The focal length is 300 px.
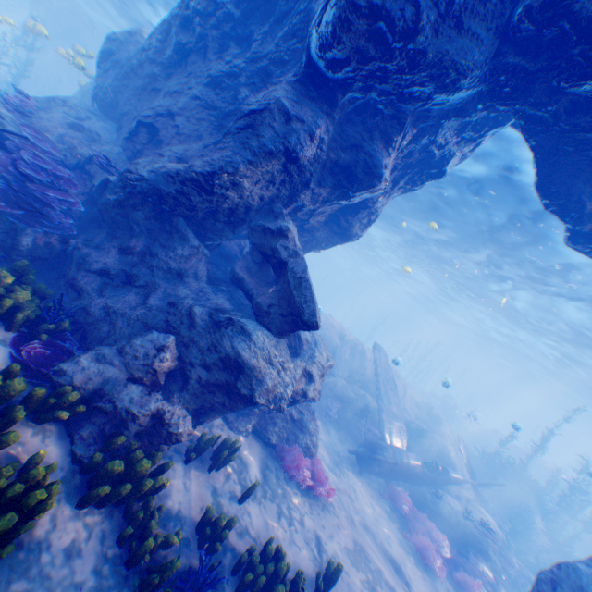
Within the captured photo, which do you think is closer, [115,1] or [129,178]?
[129,178]

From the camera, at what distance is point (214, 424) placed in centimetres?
746

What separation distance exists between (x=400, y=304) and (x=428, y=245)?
46.8 meters

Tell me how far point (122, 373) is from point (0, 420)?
1.63m

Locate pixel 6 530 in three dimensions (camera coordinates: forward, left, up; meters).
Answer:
(2.76, 2.70, -2.18)

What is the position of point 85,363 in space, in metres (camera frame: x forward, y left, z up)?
(4.69, 3.34, -1.08)

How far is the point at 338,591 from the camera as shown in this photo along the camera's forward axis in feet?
19.5

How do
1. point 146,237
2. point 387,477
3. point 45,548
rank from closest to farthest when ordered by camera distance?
point 45,548 → point 146,237 → point 387,477

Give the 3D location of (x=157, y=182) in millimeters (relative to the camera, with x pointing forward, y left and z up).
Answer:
(6277, 2933, 2403)

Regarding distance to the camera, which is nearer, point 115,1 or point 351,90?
point 351,90

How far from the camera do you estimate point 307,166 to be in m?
6.93

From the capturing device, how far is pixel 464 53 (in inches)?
212

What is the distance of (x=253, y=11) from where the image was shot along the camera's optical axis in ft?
25.5

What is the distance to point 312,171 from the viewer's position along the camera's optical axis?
23.2 ft

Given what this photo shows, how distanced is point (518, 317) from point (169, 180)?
1152 inches

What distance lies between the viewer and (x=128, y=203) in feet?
21.5

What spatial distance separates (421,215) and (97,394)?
68.9 feet

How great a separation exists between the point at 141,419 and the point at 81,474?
982 mm

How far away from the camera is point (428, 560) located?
32.7ft

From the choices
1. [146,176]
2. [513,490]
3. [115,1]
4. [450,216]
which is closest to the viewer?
[146,176]

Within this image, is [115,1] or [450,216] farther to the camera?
[115,1]

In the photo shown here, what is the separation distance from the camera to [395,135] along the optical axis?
711 centimetres

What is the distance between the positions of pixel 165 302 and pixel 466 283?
2700 centimetres
